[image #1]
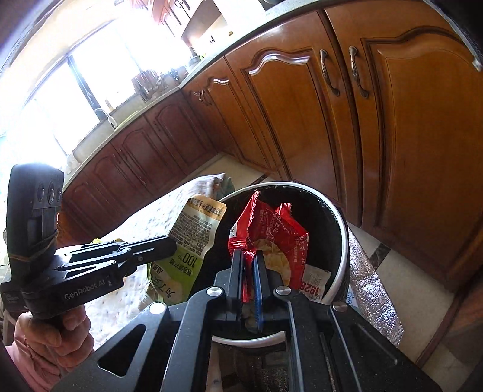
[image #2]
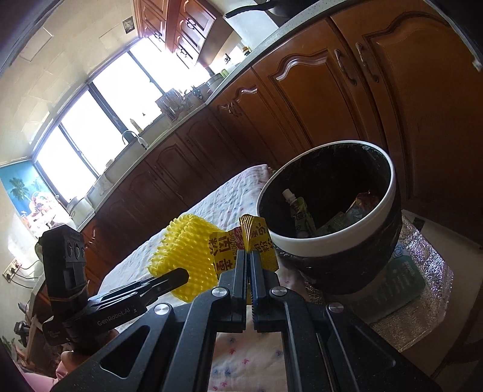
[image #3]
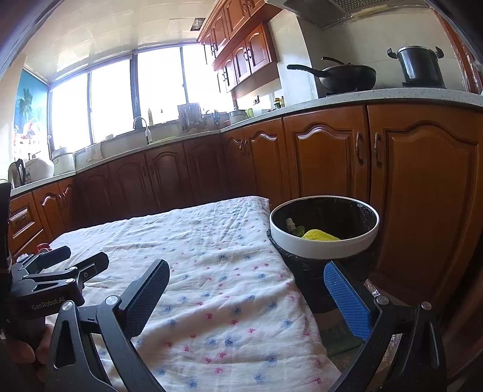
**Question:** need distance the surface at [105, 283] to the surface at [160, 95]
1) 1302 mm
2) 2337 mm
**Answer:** 2) 2337 mm

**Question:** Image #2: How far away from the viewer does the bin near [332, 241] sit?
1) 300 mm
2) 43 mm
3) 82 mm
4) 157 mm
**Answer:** 4) 157 mm

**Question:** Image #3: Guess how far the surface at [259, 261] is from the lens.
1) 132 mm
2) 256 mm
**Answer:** 2) 256 mm

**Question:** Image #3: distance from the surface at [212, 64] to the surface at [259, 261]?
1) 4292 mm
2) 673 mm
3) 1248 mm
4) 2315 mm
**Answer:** 4) 2315 mm

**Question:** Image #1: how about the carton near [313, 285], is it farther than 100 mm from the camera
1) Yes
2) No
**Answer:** 1) Yes

